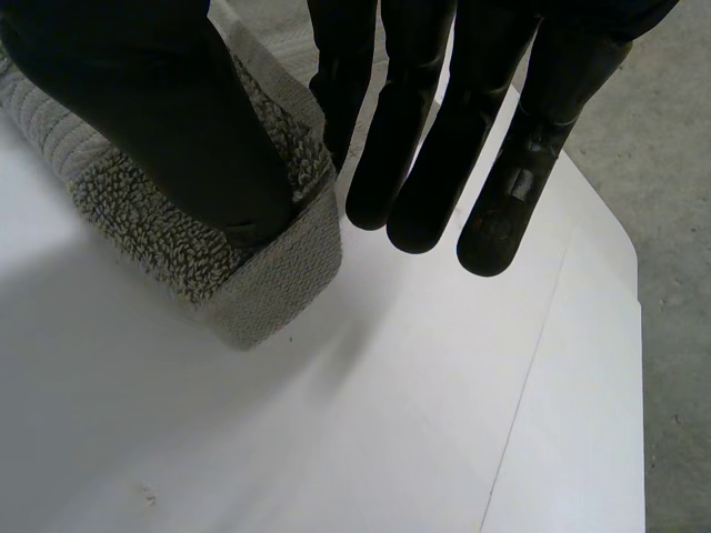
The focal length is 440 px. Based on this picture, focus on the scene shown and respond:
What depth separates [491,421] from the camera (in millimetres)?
235

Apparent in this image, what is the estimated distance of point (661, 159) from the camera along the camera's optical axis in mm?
571

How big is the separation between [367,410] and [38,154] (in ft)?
0.514

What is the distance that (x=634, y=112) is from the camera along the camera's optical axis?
56.2 centimetres

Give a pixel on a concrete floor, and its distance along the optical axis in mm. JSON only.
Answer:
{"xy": [677, 221], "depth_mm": 593}

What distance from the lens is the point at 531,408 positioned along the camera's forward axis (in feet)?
0.868

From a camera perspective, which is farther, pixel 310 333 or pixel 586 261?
pixel 586 261

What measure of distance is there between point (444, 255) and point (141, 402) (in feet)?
0.655

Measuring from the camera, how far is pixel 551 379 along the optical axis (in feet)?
0.965

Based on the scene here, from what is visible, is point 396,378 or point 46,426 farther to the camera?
point 396,378

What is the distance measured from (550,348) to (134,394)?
275mm

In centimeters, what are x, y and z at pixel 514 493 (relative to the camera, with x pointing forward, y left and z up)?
(22.3, -8.4, -11.9)

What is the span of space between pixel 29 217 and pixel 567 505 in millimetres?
292

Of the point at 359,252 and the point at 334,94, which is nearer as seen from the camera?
the point at 334,94

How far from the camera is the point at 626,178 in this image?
60.1cm

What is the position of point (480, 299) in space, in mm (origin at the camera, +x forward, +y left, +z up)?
(285, -84, -24)

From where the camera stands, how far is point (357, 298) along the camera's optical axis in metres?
0.216

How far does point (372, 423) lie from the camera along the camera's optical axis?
187 millimetres
